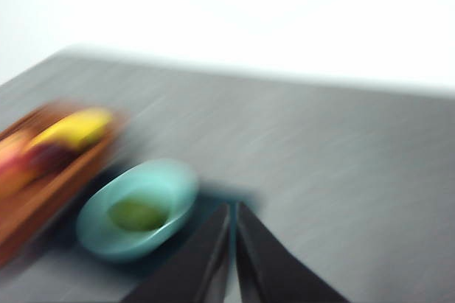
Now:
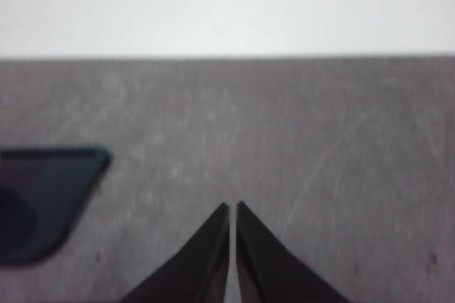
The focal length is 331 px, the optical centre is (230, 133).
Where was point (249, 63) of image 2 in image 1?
[385, 100]
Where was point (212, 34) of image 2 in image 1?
[350, 66]
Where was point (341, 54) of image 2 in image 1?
out of view
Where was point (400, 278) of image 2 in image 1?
out of view
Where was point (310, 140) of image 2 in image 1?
[440, 227]
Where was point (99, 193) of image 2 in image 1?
hidden
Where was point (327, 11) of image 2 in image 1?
out of view
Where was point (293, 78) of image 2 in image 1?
[433, 132]
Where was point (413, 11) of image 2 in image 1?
out of view
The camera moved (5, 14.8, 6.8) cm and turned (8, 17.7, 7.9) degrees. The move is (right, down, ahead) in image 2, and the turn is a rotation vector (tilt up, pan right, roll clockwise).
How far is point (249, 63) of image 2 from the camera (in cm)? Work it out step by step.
In image 1: (385, 100)
Lens distortion: small
Corrected for the turn = (385, 100) rotated by (-8, -17.7, -7.9) degrees = (270, 135)
Shift in y = 135 - 63 = 72 px
Pixels from centre = 135 - 133 = 2 px
Depth = (focal length · move down - pixels from centre · move ahead) / shift = (331 · 14.8 - 2 · 6.8) / 72 = (4898.8 - 13.6) / 72 = 4885.2 / 72 = 67.8 cm
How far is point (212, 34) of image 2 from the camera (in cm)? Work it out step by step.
In image 1: (350, 66)
Lens distortion: small
Corrected for the turn = (350, 66) rotated by (-8, -17.7, -7.9) degrees = (235, 108)
Shift in y = 108 - 34 = 74 px
Pixels from centre = 108 - 133 = -25 px
Depth = (focal length · move down - pixels from centre · move ahead) / shift = (331 · 14.8 - (-25) · 6.8) / 74 = (4898.8 - (-170)) / 74 = 5068.8 / 74 = 68.5 cm
